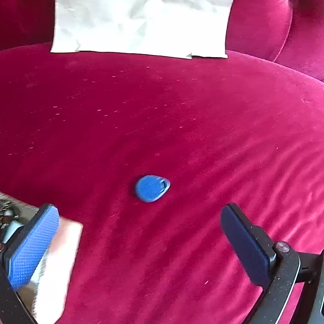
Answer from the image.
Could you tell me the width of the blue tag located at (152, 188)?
I'd say 35 mm.

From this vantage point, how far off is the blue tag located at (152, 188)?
Maybe 198 mm.

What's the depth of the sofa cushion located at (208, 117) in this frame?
Around 238 mm.

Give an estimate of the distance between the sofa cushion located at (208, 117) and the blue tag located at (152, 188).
I'd say 117 mm.

